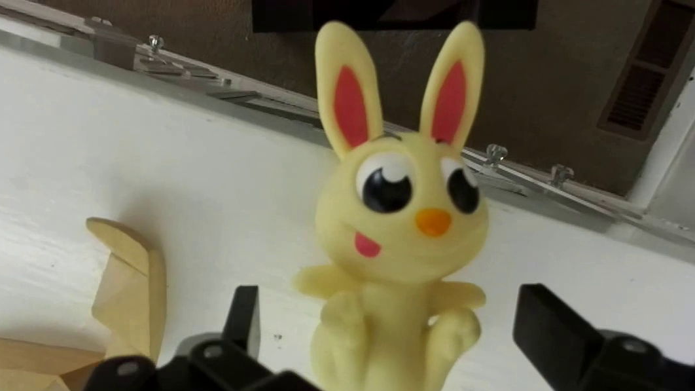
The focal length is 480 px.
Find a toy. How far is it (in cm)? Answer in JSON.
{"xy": [402, 230], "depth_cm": 13.8}
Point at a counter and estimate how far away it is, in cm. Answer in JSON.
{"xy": [8, 163], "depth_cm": 18.6}
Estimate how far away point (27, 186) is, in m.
0.189
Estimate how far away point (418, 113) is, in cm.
117.8
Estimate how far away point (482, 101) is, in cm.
116.5
